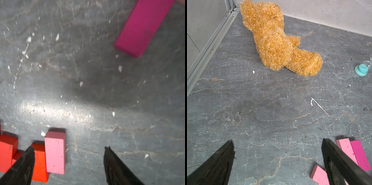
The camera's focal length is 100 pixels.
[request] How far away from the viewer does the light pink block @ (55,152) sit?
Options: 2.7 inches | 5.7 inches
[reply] 5.7 inches
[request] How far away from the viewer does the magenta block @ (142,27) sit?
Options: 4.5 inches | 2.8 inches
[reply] 4.5 inches
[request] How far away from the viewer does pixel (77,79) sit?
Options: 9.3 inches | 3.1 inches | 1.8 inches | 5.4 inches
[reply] 5.4 inches
